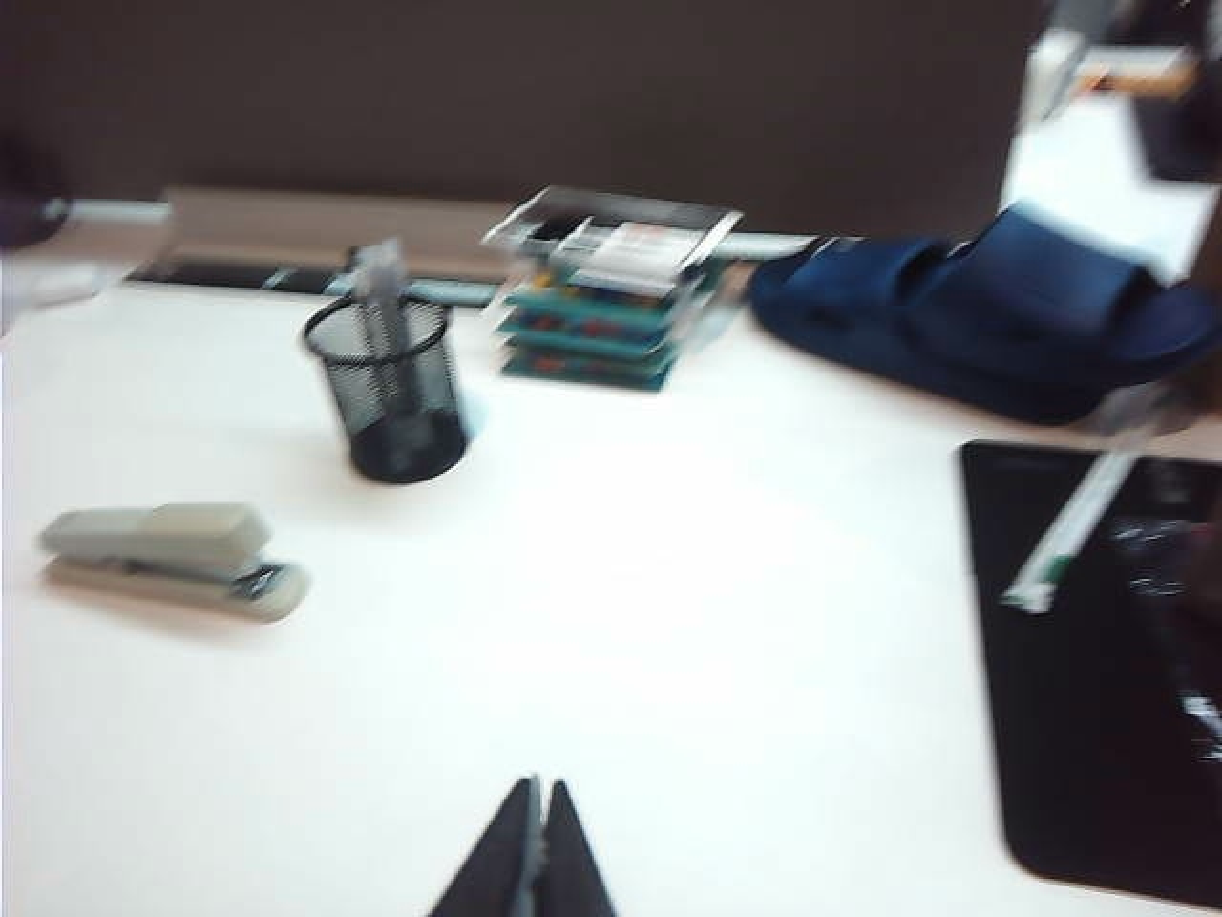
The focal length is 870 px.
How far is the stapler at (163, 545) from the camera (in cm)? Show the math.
Actual size ≈ 14.8 cm
Endpoints: (53, 525), (303, 571)
Size in the image = √((303 − 53)² + (571 − 525)²) = 254 px
Distance from the camera = focal length × actual size ÷ size in the image = 870 × 14.8 ÷ 254 = 50.7 cm
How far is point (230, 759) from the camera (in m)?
0.414
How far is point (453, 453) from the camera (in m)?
0.580
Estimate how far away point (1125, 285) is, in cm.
54.2
